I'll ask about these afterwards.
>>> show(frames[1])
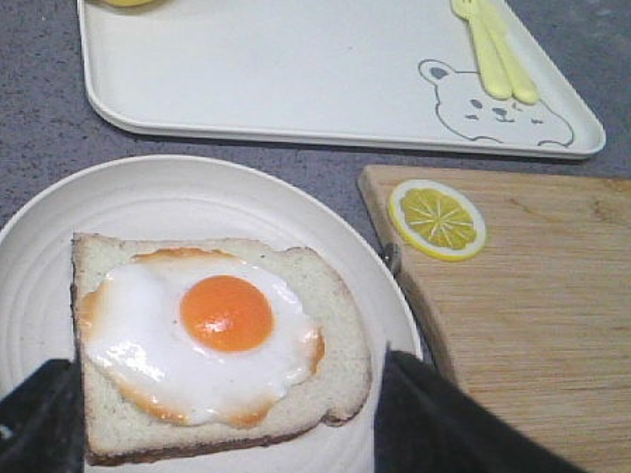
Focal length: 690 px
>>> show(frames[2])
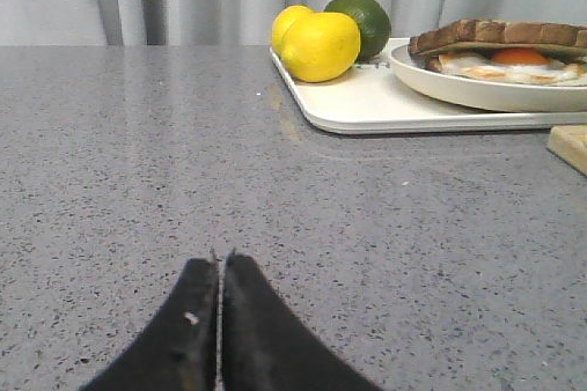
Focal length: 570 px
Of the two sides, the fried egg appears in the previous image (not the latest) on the left.
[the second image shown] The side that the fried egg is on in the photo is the right.
